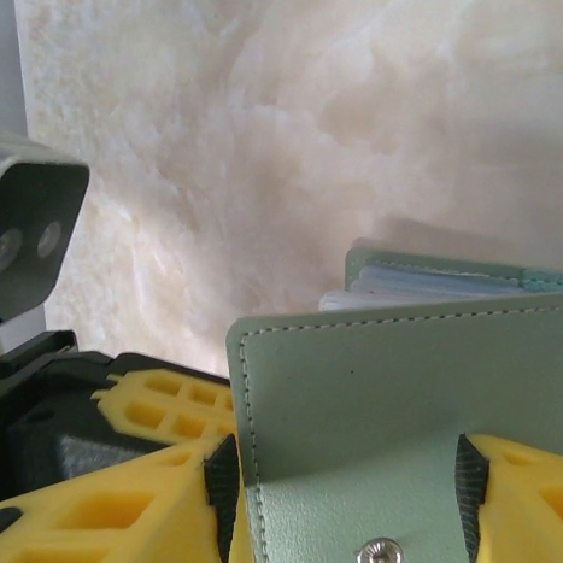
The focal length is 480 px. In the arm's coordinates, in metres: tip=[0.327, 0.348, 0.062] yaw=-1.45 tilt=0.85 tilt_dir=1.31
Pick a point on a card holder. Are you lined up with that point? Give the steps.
Card holder: pixel (357, 400)
Spot straight below the gripper: (348, 458)
Gap right in the image ≈ 0.001 m
Gap up in the image ≈ 0.012 m
Image right, in the arm's axes = (cos(yaw), sin(yaw)) = (cos(-1.45), sin(-1.45)) = (0.121, -0.993)
Image up, in the arm's axes = (-sin(yaw), cos(yaw)) = (0.993, 0.121)
Move = gap right × image right + gap up × image up = 0.001 × (0.121, -0.993) + 0.012 × (0.993, 0.121) = (0.012, 0.000) m
Goal = tip + move = (0.327, 0.348) + (0.012, 0.000) = (0.339, 0.348) m
Distance to move = √(0.012² + 0.000²) = 0.012 m
Lined up (within 0.02 m)? 0.012 < 0.02, so yes
